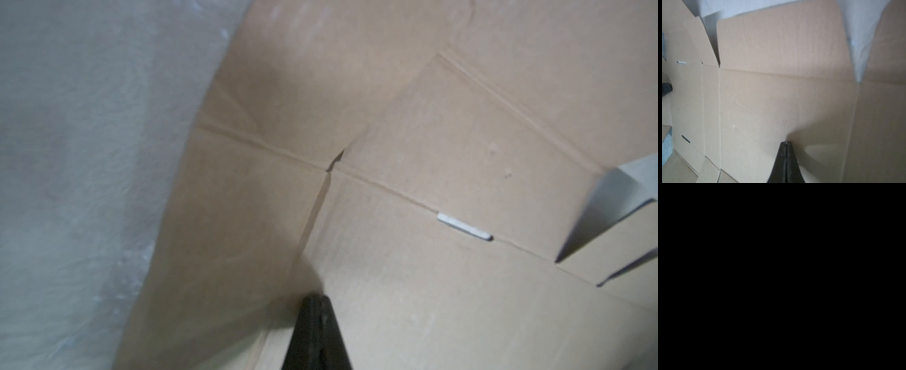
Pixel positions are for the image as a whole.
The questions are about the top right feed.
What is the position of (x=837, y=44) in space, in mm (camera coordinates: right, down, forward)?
(37, -30, 69)

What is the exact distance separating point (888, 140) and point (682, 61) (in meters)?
0.288

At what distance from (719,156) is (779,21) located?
7.47 inches

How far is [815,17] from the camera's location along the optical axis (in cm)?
7.2

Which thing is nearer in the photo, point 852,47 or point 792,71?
point 852,47

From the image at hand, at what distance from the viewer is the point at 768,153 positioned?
0.112m

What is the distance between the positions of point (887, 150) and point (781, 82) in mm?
85

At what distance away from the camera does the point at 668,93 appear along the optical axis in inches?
8.71

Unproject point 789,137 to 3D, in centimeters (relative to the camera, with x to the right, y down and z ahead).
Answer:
(0.5, 4.1, 9.8)

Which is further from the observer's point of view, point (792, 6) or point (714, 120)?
point (714, 120)

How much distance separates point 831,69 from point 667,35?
0.305 m

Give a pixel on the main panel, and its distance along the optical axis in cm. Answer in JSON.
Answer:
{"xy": [759, 103], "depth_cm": 10.8}

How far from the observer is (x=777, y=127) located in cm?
10.3

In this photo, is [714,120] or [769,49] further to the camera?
[714,120]

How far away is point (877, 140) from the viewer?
0.067m

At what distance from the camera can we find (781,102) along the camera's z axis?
0.097 meters

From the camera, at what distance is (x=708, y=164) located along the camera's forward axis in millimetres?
179

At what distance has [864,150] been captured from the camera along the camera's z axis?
71 millimetres
